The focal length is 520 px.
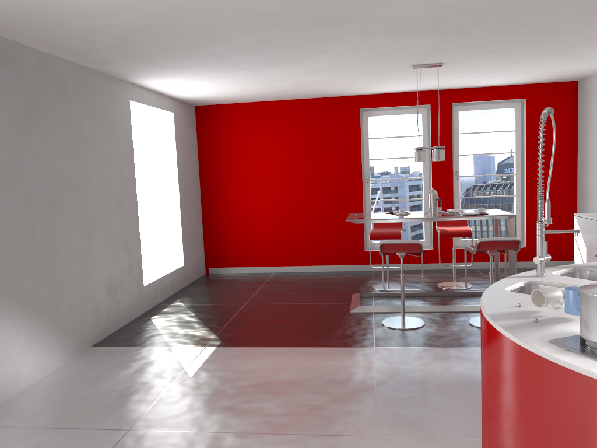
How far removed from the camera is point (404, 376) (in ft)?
12.4

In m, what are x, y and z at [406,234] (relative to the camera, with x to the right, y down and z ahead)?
(1.62, 0.15, 7.78)

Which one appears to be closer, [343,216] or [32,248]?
[32,248]

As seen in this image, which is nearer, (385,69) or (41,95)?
(41,95)

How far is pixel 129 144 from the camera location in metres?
5.69

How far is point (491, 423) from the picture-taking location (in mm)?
2198

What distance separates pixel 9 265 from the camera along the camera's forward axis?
148 inches

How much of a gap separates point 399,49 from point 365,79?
1535 mm

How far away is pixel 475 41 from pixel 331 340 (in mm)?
2953

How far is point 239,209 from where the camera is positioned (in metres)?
7.96

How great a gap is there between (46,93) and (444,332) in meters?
4.02

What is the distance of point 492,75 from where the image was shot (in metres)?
6.38

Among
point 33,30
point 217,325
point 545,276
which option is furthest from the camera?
point 217,325

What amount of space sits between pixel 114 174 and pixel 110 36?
1.78 meters

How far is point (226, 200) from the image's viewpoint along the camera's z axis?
314 inches

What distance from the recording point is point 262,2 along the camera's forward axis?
10.7ft

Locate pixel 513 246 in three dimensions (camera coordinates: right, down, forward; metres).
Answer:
(1.95, 0.20, 4.69)

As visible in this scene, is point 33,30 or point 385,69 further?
point 385,69

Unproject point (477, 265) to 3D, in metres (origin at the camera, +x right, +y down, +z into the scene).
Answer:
(2.61, 0.61, 7.55)

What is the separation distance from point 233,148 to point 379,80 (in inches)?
101

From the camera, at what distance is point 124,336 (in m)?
5.06

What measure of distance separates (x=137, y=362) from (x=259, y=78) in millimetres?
3325

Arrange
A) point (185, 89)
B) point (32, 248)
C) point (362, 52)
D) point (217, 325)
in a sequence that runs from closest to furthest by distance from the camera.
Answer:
point (32, 248), point (362, 52), point (217, 325), point (185, 89)
